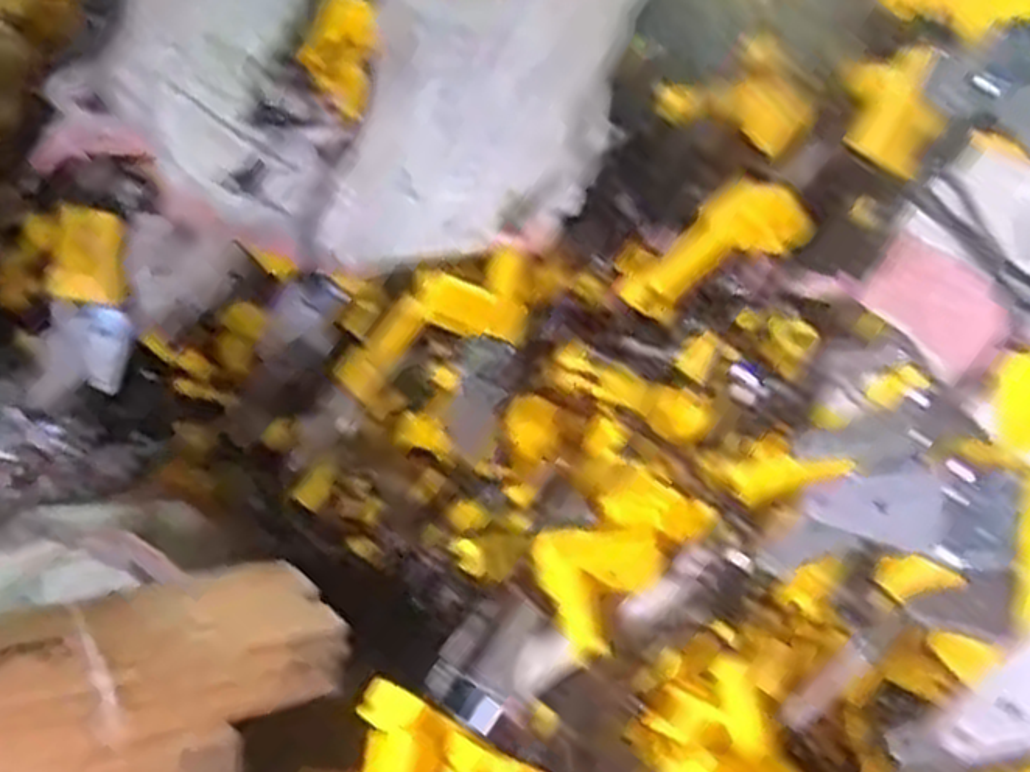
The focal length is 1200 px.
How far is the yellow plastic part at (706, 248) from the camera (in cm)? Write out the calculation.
Edges: (617, 298), (800, 196)
Actual size ≈ 21.6 cm
Size in pixels = √((800 - 617)² + (298 - 196)²) = 210 px
Distance from the camera = focal length × actual size / size in pixels = 1200 × 21.6 / 210 = 123.4 cm
